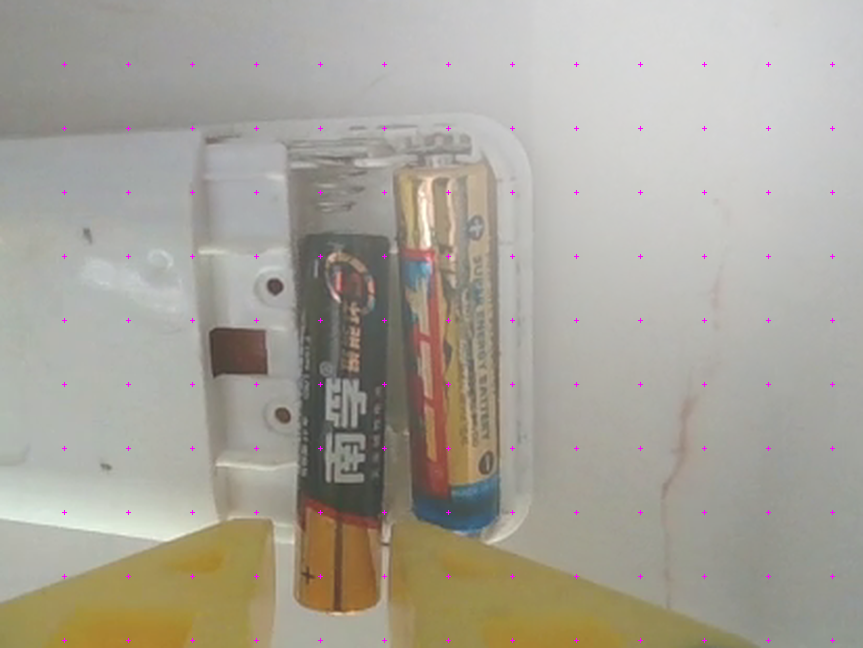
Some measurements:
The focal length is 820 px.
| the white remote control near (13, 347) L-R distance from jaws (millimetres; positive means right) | -40 |
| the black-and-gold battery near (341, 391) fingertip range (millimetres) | 19 |
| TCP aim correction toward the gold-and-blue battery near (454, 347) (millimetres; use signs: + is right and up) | 13, 23 |
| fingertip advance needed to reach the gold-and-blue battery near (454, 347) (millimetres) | 8 |
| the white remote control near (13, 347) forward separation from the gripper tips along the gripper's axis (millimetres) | 18 |
